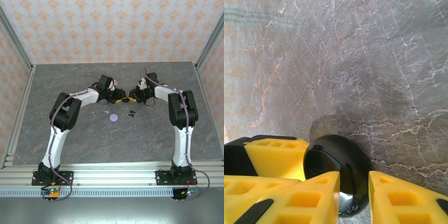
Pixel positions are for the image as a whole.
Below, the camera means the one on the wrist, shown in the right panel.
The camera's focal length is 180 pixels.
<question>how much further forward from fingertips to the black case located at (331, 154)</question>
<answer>Approx. 0.8 centimeters.</answer>
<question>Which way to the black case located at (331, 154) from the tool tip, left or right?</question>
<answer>Left.</answer>
